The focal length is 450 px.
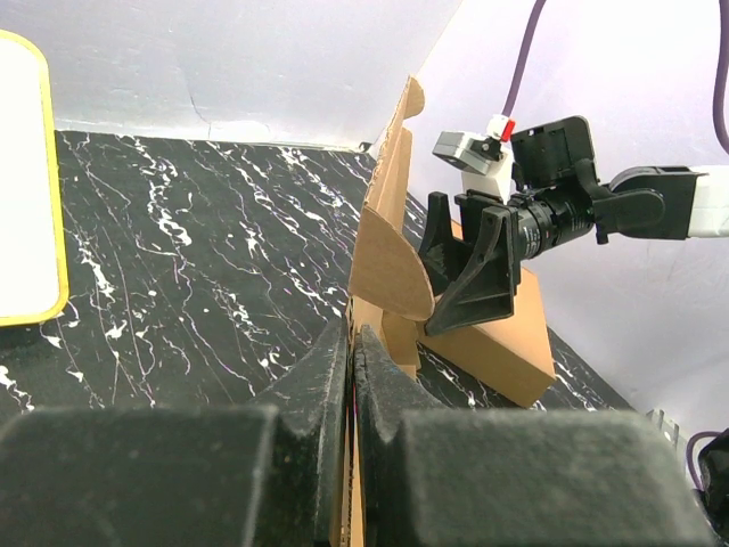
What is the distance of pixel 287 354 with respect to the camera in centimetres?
42.6

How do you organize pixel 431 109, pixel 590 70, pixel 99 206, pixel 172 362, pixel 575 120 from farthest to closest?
pixel 431 109
pixel 590 70
pixel 99 206
pixel 575 120
pixel 172 362

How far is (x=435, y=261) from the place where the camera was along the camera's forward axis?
0.442m

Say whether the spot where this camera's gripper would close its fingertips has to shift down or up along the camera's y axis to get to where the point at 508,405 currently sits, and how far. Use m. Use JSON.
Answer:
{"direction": "down", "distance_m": 0.139}

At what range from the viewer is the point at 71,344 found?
32.5 cm

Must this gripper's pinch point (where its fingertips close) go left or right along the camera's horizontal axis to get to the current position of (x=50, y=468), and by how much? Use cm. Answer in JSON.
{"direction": "left", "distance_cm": 2.0}

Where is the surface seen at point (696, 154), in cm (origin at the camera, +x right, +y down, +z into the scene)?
(51.3, -18.4, 66.4)

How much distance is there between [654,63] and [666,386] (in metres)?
0.516

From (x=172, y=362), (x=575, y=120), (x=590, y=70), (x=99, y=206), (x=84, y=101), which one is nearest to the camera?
(x=172, y=362)

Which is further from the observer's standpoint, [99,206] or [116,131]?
[116,131]

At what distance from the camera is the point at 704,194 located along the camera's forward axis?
371 millimetres

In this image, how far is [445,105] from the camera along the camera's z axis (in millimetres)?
894

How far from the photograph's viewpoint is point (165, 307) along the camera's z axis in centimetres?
39.5

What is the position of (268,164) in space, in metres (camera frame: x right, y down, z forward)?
(-0.136, -0.173, 0.689)

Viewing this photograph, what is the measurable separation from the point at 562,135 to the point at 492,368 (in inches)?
10.84

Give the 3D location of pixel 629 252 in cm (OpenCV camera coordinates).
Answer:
(45.3, -4.0, 73.4)

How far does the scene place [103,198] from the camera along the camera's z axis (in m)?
0.453

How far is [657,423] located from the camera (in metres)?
0.711

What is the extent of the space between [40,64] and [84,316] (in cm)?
19.2

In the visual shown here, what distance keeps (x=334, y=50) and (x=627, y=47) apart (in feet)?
1.532

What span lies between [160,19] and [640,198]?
54.9cm

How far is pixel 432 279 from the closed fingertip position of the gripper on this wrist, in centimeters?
30.5

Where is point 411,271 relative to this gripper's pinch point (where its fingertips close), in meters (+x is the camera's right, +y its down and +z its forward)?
(0.017, -0.020, -0.024)

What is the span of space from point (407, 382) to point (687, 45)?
823mm

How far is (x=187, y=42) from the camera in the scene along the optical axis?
55.9cm

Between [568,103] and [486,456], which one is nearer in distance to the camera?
[486,456]
